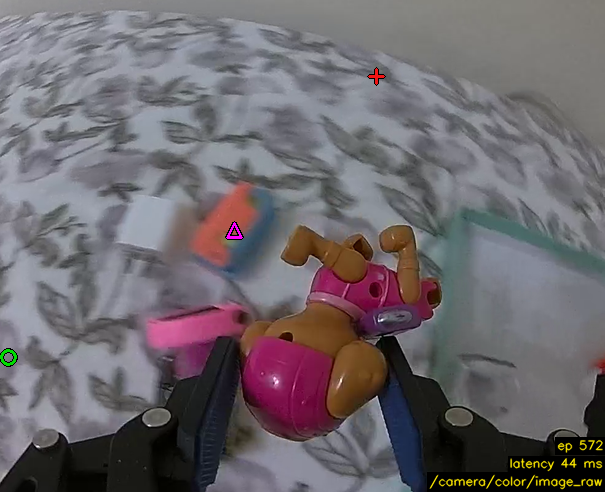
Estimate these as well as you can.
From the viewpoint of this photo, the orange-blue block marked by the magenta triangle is 266 mm away.
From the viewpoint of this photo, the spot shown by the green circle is 214 mm away.
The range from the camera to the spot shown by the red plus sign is 405 mm.
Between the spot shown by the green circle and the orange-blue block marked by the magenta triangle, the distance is 205 mm.
